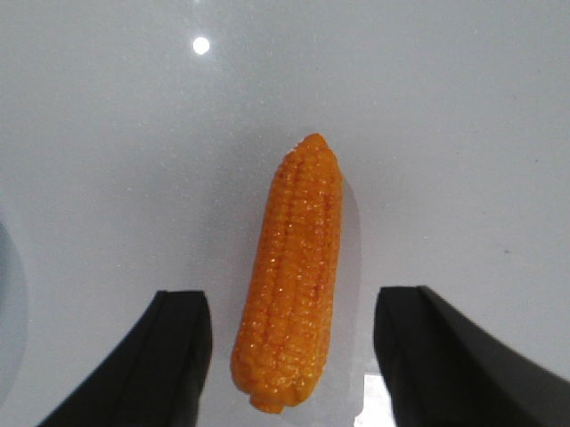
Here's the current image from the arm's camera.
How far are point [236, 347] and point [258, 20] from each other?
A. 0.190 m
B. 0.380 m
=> A.
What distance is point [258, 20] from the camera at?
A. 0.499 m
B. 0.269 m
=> B.
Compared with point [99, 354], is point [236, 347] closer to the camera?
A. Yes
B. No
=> A.
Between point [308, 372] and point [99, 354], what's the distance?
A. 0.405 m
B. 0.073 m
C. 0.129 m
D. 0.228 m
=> C.
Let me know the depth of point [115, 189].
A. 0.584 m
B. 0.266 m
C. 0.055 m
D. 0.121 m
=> B.
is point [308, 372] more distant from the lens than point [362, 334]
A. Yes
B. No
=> B.
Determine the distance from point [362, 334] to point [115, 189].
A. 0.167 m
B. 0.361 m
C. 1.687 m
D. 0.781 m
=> A.
